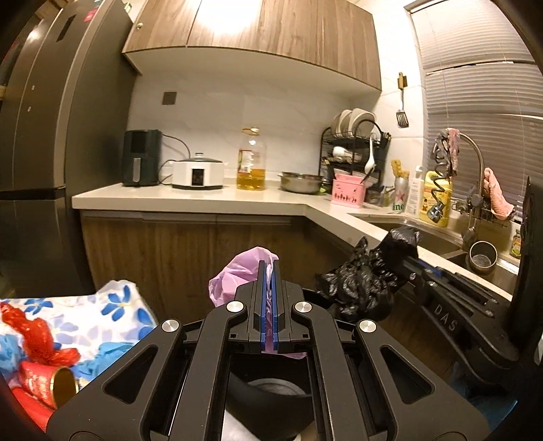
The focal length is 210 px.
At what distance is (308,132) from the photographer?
1311mm

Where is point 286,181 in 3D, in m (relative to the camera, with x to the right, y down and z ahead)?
(0.097, -0.196, 1.163)

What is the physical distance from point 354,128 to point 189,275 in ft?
3.57

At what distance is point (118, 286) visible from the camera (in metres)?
0.38

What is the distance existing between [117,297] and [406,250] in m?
0.52

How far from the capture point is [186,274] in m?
0.76

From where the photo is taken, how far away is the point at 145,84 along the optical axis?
958 millimetres

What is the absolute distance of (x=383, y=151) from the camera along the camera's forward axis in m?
1.00

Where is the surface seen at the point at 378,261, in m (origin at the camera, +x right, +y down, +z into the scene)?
(0.098, 0.041, 0.164)

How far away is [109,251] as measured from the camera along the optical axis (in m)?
0.65

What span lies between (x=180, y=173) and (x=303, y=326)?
96.6 centimetres

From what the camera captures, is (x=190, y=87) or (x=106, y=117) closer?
(x=106, y=117)

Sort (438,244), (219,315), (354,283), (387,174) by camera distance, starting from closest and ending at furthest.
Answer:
(219,315) → (354,283) → (438,244) → (387,174)

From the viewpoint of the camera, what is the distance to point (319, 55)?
857 millimetres

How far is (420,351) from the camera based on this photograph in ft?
0.83

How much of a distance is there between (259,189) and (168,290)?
26.63 inches

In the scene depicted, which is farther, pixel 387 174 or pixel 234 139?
pixel 234 139

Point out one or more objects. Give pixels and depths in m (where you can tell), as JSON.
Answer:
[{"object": "pink bag", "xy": [238, 275]}, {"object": "floral table", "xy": [112, 305], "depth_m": 0.315}]
